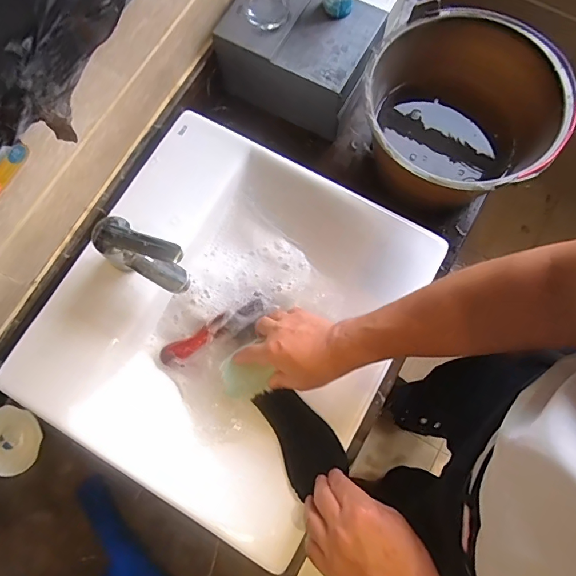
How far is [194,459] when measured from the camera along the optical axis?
1.831 ft

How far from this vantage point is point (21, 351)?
55.9cm

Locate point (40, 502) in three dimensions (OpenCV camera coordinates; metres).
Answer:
(-0.359, 0.310, 0.658)

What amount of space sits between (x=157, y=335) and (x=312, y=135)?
420 mm

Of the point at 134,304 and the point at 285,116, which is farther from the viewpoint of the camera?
the point at 285,116

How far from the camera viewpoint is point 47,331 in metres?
0.577

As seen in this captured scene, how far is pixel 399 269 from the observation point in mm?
607

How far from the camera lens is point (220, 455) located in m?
0.565

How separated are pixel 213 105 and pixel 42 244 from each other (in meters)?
0.403

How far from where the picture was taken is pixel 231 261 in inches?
25.75

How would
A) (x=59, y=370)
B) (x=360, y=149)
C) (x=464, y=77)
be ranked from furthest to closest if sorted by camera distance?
1. (x=360, y=149)
2. (x=464, y=77)
3. (x=59, y=370)

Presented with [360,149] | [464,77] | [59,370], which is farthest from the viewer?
[360,149]

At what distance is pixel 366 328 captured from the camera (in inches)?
18.47

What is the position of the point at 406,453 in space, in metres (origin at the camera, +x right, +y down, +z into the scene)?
(0.325, 0.454, 1.256)

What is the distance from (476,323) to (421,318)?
0.049m

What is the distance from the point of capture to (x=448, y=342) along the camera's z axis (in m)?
0.429

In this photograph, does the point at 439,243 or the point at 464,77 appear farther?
the point at 464,77

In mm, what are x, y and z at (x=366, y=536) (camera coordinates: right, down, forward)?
(71, 225, 417)

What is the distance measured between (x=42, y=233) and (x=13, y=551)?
45.2 centimetres

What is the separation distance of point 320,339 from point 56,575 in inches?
20.31

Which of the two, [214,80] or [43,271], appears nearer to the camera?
[43,271]

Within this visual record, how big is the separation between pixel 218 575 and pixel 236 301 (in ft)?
1.229

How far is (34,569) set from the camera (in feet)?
2.093
